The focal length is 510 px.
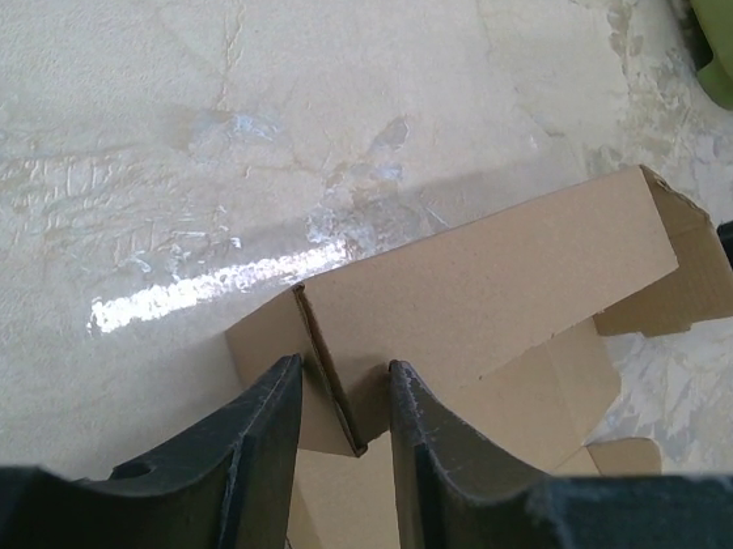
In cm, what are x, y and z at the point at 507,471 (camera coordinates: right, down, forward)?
(2.0, 2.8, 7.1)

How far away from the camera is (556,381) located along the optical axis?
304 millimetres

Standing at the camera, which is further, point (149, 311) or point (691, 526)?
point (149, 311)

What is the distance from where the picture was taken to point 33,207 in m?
0.195

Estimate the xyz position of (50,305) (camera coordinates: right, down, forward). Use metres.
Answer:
(-0.119, 0.012, 0.191)

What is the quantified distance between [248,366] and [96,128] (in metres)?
0.116

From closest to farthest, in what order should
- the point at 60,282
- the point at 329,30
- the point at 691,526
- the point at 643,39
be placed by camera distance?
1. the point at 691,526
2. the point at 60,282
3. the point at 329,30
4. the point at 643,39

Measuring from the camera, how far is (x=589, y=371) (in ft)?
1.042

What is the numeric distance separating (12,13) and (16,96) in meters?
0.035

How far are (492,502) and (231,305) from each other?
7.65 inches

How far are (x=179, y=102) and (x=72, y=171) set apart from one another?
5.5 cm

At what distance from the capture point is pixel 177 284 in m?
0.214

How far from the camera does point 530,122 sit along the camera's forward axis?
0.335 meters

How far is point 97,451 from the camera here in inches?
7.47

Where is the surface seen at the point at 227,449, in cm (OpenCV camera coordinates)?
(-2.3, 2.8, 8.2)

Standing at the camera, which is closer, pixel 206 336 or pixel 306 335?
pixel 306 335

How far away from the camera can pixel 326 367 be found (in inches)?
5.62

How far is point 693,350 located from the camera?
0.376 m

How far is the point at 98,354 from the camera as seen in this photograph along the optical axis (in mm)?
196

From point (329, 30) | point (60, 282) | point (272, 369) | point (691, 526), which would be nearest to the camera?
point (691, 526)

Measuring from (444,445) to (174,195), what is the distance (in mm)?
177

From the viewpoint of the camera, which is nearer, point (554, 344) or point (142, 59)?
point (142, 59)

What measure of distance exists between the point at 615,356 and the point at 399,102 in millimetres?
215
